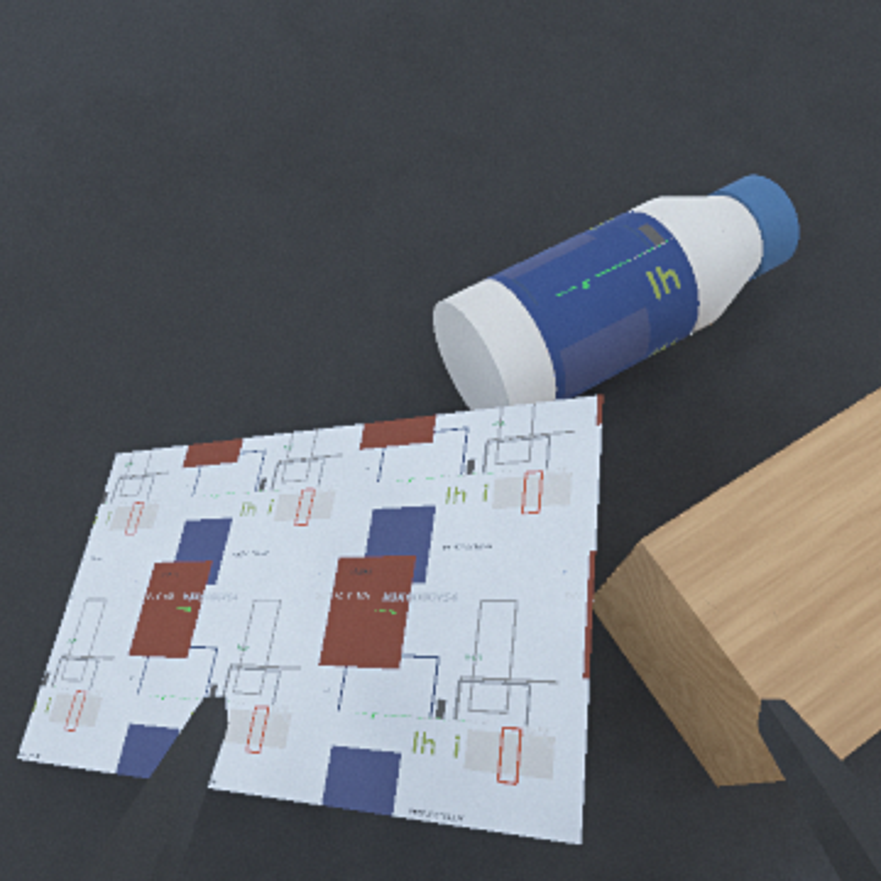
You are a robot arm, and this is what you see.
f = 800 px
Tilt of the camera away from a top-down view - 25 deg
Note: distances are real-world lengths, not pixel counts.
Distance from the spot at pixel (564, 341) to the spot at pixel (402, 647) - 3.8 in
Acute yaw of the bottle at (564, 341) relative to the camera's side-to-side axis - 31 deg
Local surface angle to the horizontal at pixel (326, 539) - 29 deg
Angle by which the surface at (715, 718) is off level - 90 deg
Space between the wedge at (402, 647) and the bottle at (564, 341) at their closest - 0.6 in
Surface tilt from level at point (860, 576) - 0 deg
